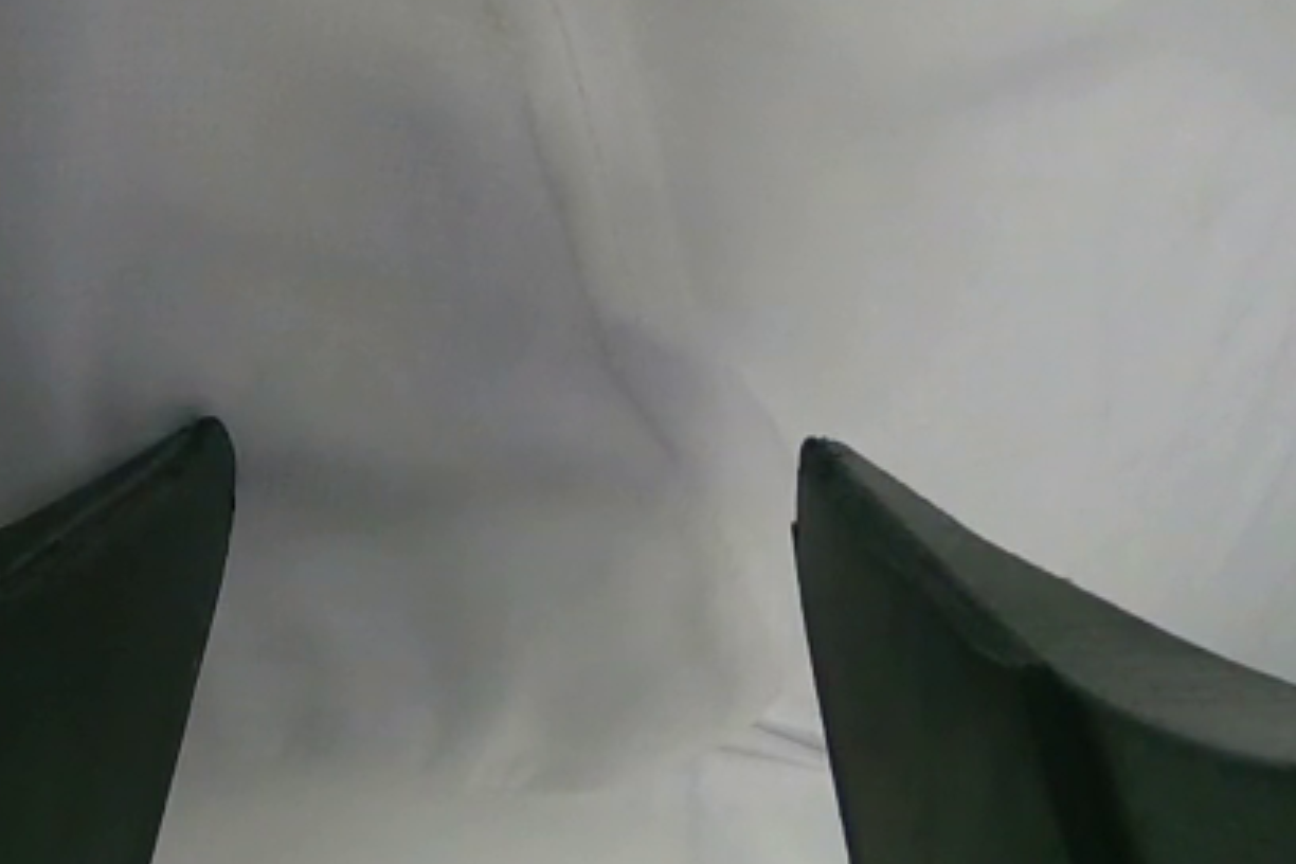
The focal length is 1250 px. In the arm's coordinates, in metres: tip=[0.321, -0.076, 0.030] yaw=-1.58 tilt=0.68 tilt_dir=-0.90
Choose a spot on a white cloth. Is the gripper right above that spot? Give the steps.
White cloth: at (541, 33)
Where the gripper would land: (436, 393)
Error right in the picture ≈ 0.017 m
Error up in the picture ≈ 0.045 m
Picture right, in the arm's axes = (cos(yaw), sin(yaw)) = (cos(-1.58), sin(-1.58)) = (-0.009, -1.000)
Picture up, in the arm's axes = (-sin(yaw), cos(yaw)) = (1.000, -0.009)
Move = error right × picture right + error up × picture up = 0.017 × (-0.009, -1.000) + 0.045 × (1.000, -0.009) = (0.045, -0.017) m
Goal = tip + move = (0.321, -0.076) + (0.045, -0.017) = (0.366, -0.093) m
Distance to move = √(0.045² + (-0.017)²) = 0.048 m
Lined up (within 0.02 m)? 0.048 ≥ 0.02, so no
